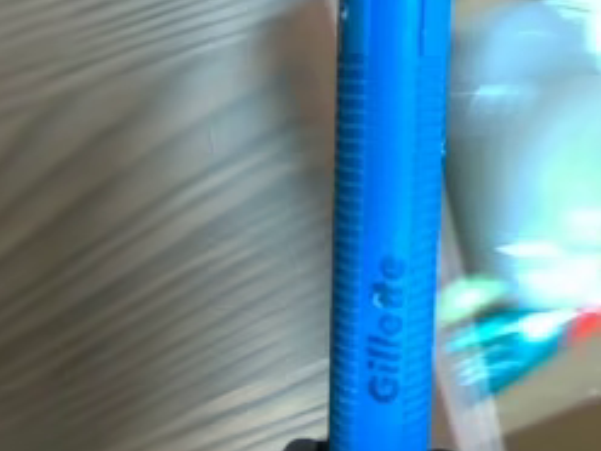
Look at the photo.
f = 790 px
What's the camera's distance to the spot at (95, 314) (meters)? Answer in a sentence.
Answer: The spot at (95, 314) has a depth from the camera of 0.282 meters.
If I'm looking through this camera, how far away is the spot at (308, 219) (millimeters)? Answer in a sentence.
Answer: The spot at (308, 219) sits 290 millimeters from the camera.
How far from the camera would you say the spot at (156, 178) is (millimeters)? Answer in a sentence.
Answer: Along the camera's viewing axis, the spot at (156, 178) is 279 millimeters out.
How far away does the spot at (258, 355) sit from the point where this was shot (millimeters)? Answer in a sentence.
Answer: The camera sees the spot at (258, 355) at a depth of 293 millimeters.
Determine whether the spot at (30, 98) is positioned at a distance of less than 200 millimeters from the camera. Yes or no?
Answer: No.
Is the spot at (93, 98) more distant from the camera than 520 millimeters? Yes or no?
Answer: No.
